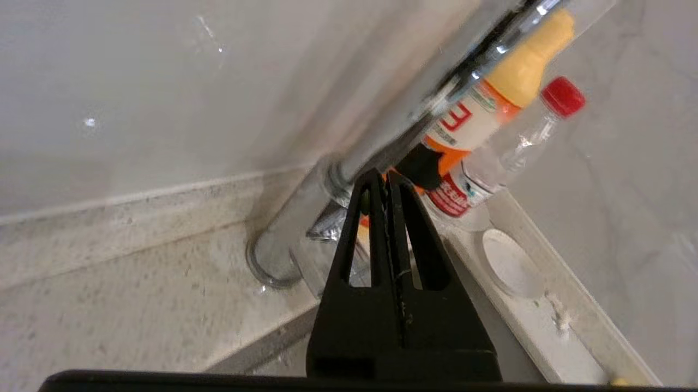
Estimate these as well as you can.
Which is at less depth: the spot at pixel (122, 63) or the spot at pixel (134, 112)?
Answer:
spot at pixel (122, 63)
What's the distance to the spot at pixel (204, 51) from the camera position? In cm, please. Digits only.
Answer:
16.2
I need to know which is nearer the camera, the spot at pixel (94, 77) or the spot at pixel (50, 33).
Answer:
spot at pixel (50, 33)
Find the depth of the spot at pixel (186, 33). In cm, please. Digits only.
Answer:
15.1
